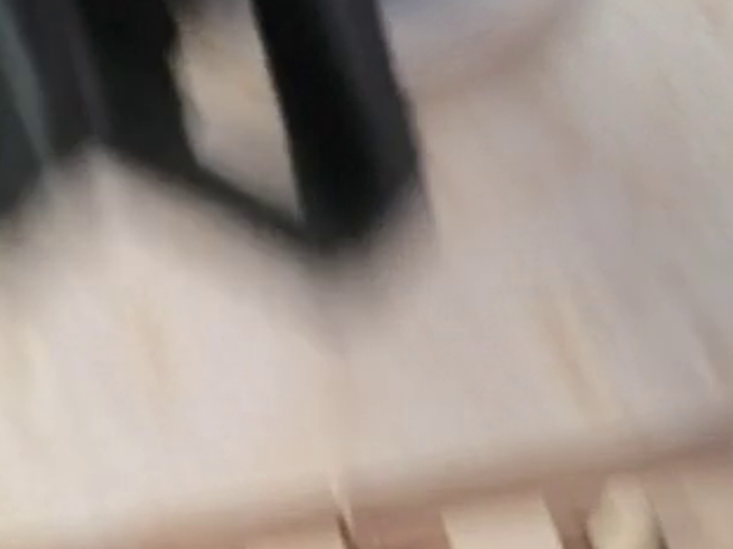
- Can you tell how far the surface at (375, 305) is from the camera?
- 436 mm.
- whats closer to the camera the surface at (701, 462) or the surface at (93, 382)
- The surface at (701, 462).
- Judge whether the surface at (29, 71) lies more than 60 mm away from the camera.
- Yes.
